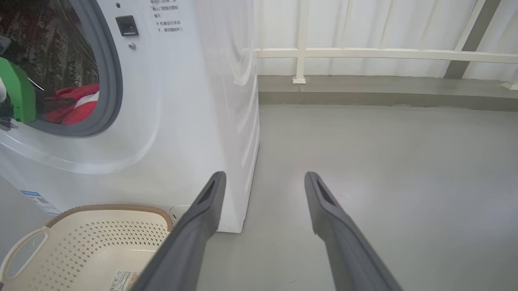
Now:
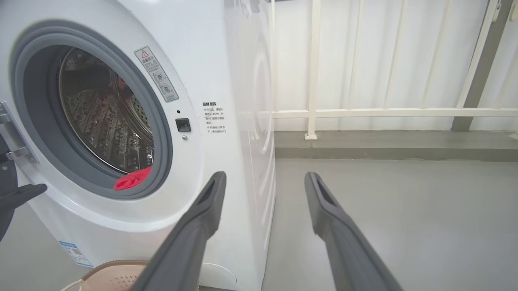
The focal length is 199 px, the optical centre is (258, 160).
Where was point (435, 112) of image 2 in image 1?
[432, 55]
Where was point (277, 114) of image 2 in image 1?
[262, 53]
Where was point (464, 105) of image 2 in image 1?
[463, 48]
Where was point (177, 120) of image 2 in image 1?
[118, 19]
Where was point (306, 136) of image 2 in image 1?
[294, 80]
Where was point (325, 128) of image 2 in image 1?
[315, 73]
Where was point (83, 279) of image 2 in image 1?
[48, 226]
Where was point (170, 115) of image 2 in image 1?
[108, 11]
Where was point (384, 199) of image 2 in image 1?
[370, 145]
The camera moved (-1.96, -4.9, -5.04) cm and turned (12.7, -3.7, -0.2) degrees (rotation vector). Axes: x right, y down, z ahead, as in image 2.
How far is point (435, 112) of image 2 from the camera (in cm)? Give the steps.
In image 1: (432, 55)
Lens distortion: too large to triangulate
Estimated depth ≈ 105.0 cm
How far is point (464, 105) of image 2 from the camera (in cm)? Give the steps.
In image 1: (463, 48)
Lens distortion: too large to triangulate
Estimated depth ≈ 102.1 cm
